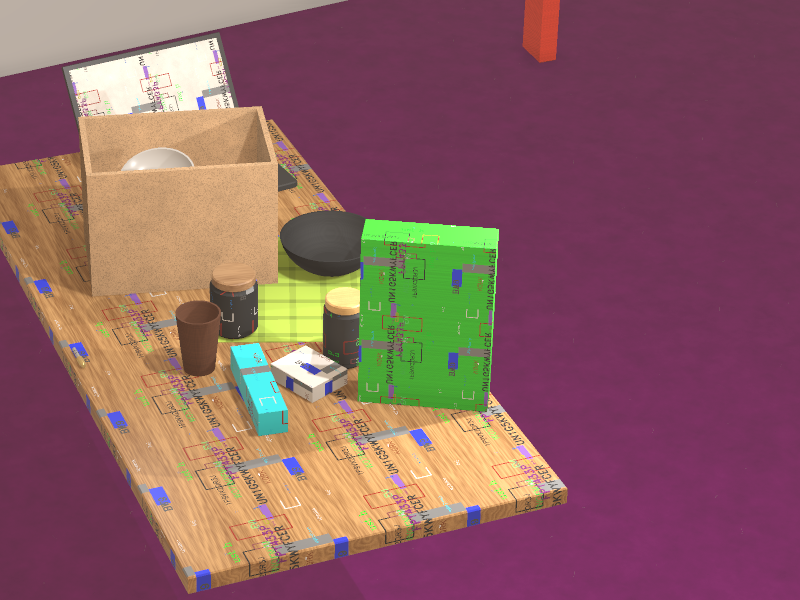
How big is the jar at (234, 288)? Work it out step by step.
Physical size ≈ 11.8 cm
Edges: (234, 262), (234, 338)
Size in pixels = 338 - 262 = 76 px
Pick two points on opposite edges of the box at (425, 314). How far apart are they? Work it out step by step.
Physical size ≈ 19.5 cm
Edges: (360, 311), (493, 319)
Size in pixels = √((493 - 360)² + (319 - 311)²) = 133 px
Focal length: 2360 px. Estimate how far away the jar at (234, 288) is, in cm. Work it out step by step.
Distance = focal length × physical size / size in pixels = 2360 × 11.8 / 76 = 366.4 cm
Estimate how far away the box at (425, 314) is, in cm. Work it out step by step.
Distance = focal length × physical size / size in pixels = 2360 × 19.5 / 133 = 346.0 cm
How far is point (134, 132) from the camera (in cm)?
385.8
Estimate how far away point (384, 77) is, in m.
6.200
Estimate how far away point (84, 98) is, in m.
4.116
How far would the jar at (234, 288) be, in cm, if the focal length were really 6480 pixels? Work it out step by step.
Distance = focal length × physical size / size in pixels = 6480 × 11.8 / 76 = 1006.1 cm
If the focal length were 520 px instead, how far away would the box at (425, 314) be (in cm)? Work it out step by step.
Distance = focal length × physical size / size in pixels = 520 × 19.5 / 133 = 76.2 cm
